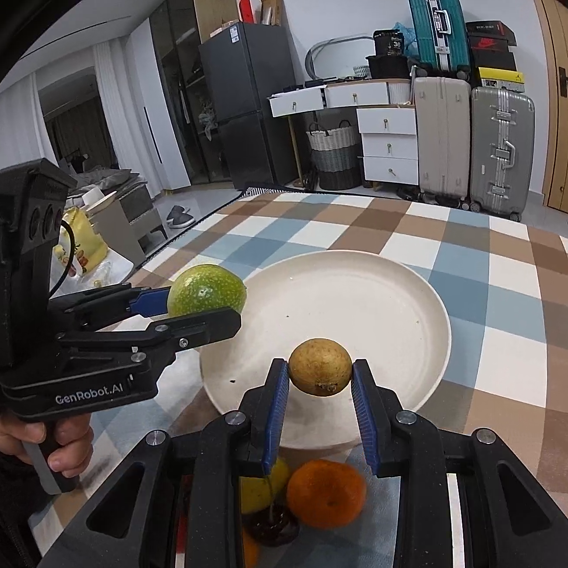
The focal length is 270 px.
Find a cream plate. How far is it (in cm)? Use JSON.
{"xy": [361, 300], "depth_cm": 23.4}
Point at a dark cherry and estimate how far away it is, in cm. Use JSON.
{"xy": [285, 529], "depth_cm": 10.0}
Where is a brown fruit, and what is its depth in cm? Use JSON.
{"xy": [319, 365], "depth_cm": 11.1}
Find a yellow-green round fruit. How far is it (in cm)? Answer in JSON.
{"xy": [205, 286], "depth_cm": 16.2}
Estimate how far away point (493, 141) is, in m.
0.91
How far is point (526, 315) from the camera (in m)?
0.19
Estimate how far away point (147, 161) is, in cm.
245.4
